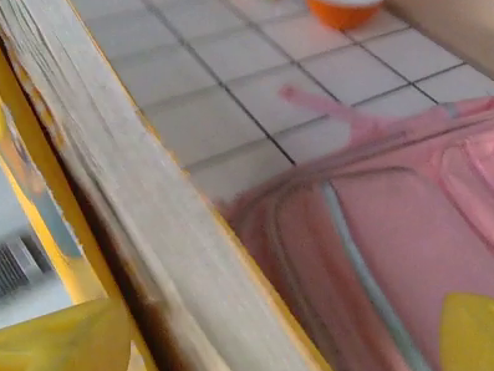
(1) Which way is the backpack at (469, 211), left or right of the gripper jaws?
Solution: right
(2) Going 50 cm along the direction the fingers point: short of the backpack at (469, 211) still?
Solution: no
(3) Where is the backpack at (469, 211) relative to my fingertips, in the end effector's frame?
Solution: right 14.6 cm; down 13.7 cm; forward 23.5 cm
